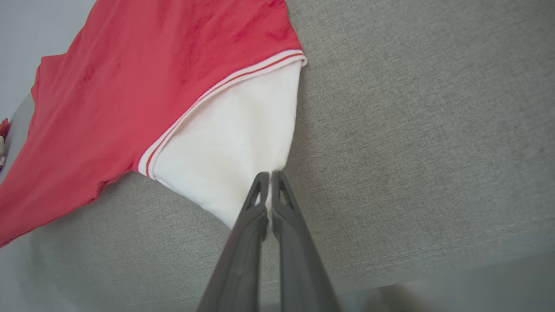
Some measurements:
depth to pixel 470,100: 5in
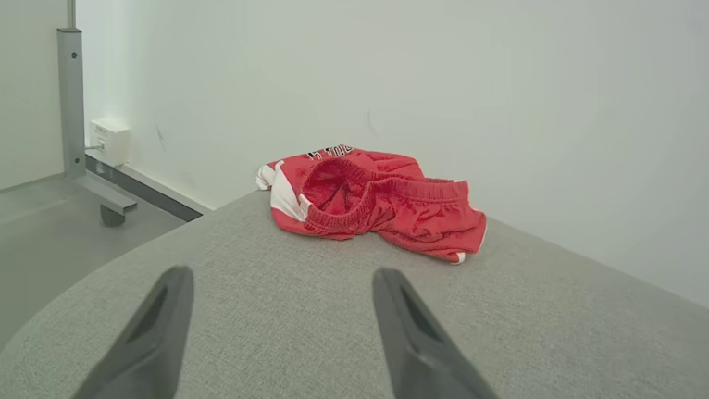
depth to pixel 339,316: 13in
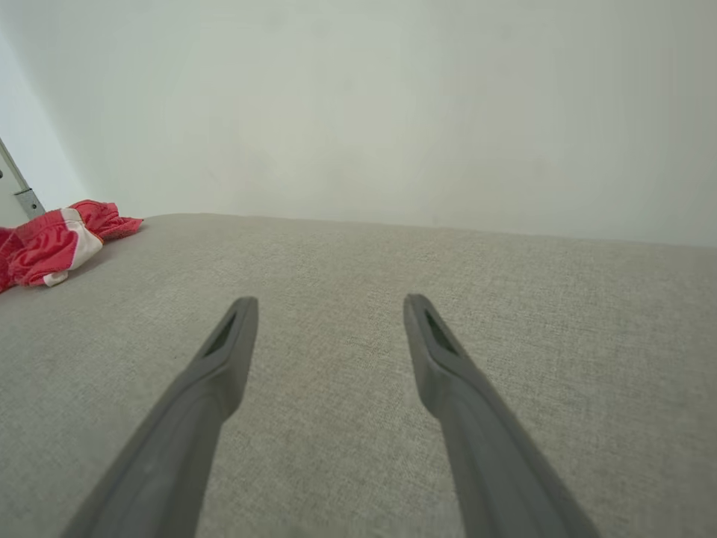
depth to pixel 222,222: 17in
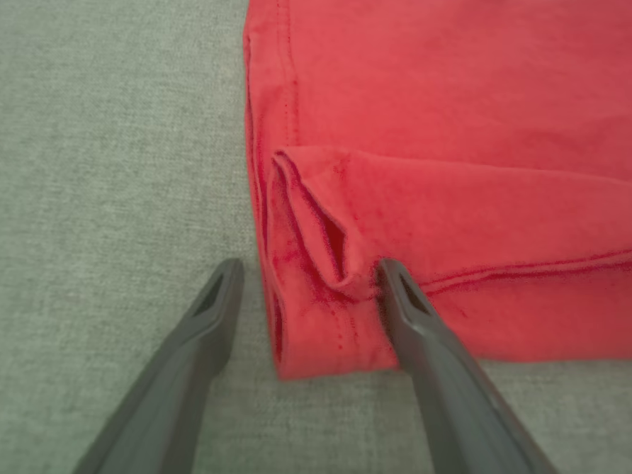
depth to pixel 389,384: 4in
